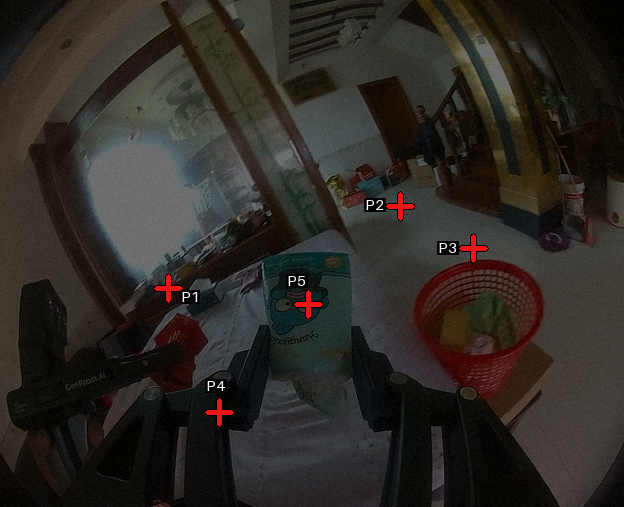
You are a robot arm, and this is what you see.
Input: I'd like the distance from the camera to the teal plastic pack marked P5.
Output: 0.4 ft
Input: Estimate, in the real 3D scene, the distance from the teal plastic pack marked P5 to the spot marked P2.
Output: 11.0 ft
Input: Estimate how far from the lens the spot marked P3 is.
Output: 5.2 ft
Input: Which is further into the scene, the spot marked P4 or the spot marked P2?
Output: the spot marked P2
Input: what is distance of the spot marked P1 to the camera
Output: 3.8 ft
